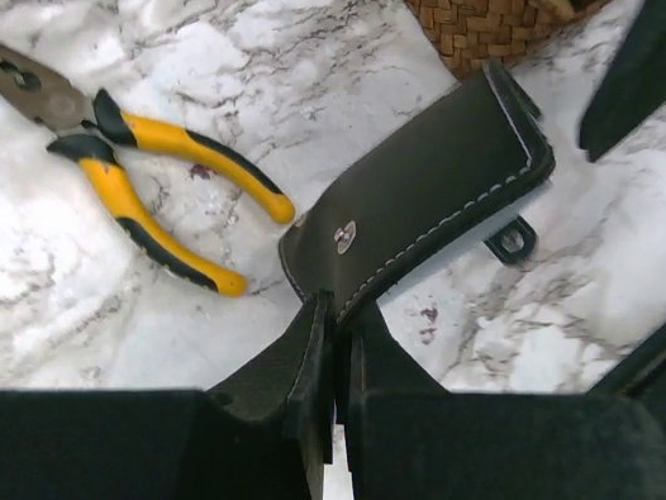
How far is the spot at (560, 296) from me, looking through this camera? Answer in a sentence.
The spot at (560, 296) lies at roughly 291 mm from the camera.
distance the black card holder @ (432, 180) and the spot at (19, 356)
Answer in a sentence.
The Euclidean distance from the black card holder @ (432, 180) to the spot at (19, 356) measures 180 mm.
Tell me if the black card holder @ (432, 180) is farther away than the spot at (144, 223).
No
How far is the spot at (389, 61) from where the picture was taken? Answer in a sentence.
The spot at (389, 61) is at a depth of 269 mm.
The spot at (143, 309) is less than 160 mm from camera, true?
No
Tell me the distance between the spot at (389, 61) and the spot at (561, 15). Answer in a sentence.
The distance separating the spot at (389, 61) and the spot at (561, 15) is roughly 92 mm.
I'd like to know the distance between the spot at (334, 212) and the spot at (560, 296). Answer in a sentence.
A string stretched from the spot at (334, 212) to the spot at (560, 296) would measure 198 mm.
